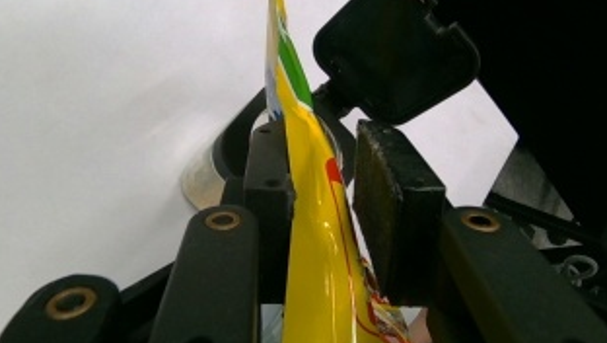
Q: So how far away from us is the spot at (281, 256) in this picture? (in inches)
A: 3.3in.
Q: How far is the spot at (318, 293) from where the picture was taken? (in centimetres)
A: 8.1cm.
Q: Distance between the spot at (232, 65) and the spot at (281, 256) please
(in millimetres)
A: 263mm.
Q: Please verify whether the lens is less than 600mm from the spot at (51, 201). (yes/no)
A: Yes.
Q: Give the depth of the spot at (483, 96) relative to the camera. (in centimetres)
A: 47.6cm.
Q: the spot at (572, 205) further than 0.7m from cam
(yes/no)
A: Yes.
